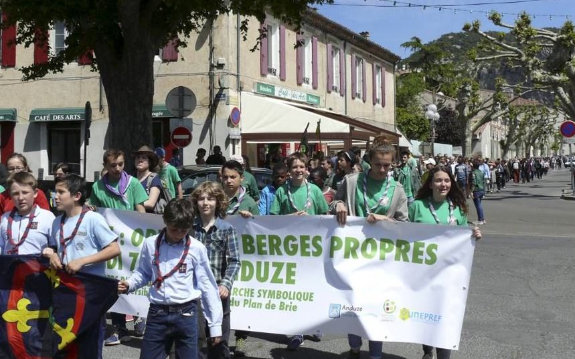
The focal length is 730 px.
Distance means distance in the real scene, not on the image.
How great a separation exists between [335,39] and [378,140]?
92.8ft

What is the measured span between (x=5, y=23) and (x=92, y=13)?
2537 mm

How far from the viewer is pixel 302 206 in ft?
21.5

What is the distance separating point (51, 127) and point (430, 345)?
75.7 ft

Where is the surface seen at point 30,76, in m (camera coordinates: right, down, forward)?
(-5.23, -2.10, 14.96)

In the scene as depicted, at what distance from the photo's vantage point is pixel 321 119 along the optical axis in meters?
21.8

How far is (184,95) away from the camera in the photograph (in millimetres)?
17008

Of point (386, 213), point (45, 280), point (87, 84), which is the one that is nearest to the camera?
point (45, 280)

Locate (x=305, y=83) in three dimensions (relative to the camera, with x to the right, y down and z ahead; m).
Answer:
(0.76, -4.05, 30.74)

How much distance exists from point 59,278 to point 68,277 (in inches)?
2.9

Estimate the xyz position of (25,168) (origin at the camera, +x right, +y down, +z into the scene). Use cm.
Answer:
(-270, -12, 758)

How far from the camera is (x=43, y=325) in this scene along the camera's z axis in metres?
4.83

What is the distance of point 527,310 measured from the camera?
25.5 feet

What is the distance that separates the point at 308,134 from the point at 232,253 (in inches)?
632

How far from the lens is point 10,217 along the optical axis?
5359mm

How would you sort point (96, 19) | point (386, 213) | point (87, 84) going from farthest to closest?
point (87, 84), point (96, 19), point (386, 213)

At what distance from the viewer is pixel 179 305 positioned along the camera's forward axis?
4.62m

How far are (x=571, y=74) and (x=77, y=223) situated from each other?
91.5 feet

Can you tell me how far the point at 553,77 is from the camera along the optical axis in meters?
29.8

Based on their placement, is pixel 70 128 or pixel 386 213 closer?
pixel 386 213

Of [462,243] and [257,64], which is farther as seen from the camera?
[257,64]

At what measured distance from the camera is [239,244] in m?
6.30

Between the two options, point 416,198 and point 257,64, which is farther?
point 257,64
